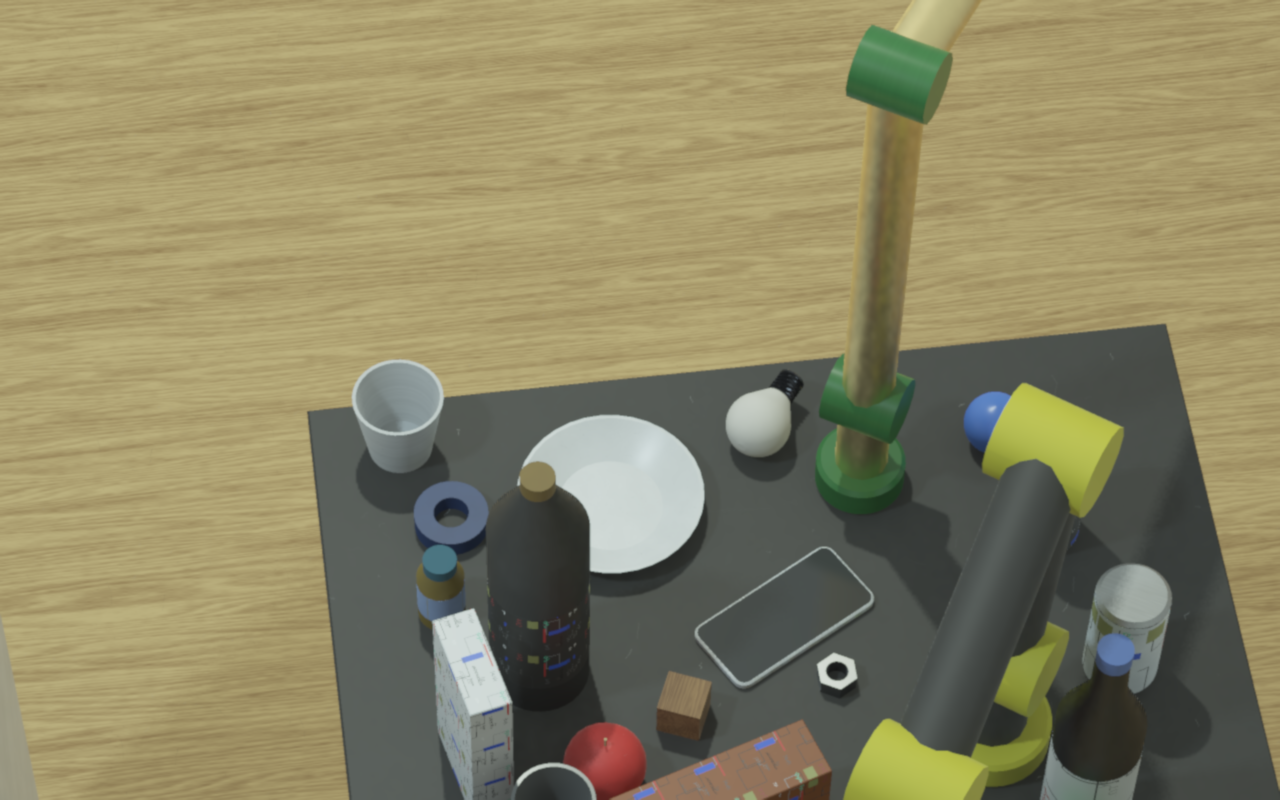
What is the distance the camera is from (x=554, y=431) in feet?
13.095

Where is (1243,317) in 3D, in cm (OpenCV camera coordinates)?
(69.3, -9.5, 505.5)

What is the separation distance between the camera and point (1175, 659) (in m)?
3.894

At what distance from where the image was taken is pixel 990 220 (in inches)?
201.85

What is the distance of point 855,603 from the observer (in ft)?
12.837

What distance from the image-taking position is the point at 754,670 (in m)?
3.873

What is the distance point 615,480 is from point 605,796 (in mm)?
347

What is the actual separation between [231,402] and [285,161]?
13.56 inches

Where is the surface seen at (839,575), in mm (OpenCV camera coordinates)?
(178, 157, 3929)

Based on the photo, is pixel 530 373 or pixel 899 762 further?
pixel 530 373

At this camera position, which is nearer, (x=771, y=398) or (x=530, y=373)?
(x=771, y=398)

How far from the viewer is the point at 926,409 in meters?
4.040

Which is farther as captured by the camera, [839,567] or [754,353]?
[754,353]

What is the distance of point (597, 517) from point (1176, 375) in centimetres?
55.8

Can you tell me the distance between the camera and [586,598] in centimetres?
375.2

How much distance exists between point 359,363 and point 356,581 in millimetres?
1095

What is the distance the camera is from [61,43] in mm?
5255
